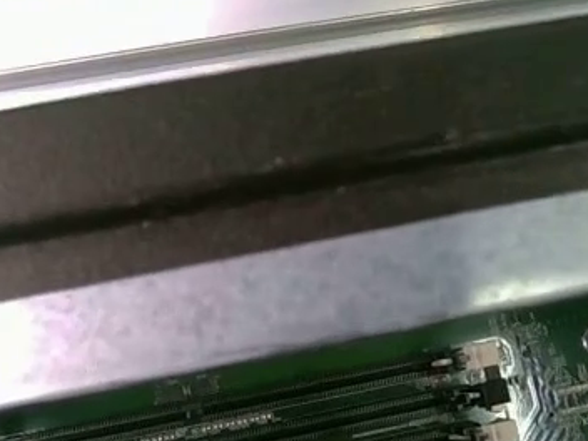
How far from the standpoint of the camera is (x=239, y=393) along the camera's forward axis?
0.184 meters

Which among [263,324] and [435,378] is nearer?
[263,324]

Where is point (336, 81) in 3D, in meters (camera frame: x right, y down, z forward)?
(0.003, -0.009, 0.043)

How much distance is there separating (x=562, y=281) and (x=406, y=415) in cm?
15.0

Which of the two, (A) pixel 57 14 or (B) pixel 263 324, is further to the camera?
(A) pixel 57 14

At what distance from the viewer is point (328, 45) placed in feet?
0.770

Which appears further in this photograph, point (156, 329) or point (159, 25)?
point (159, 25)

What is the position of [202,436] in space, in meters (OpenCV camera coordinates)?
(-0.025, 0.060, 0.180)

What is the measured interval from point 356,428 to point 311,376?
1.9cm

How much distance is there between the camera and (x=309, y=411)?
0.600 feet

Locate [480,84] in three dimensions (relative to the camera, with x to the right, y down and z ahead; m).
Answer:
(0.012, -0.009, 0.044)

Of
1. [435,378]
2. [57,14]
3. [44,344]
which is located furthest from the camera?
[57,14]

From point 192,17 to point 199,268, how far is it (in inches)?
8.18

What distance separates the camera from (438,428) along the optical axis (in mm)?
182

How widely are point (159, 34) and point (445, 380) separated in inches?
5.83

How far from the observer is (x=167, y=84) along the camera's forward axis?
0.140 feet

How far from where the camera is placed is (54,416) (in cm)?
17.9

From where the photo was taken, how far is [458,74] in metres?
0.044

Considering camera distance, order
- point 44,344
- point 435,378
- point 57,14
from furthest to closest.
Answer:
point 57,14 → point 435,378 → point 44,344

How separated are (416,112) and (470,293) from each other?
1.2cm

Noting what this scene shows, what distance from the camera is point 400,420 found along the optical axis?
183 mm

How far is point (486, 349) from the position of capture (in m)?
0.177
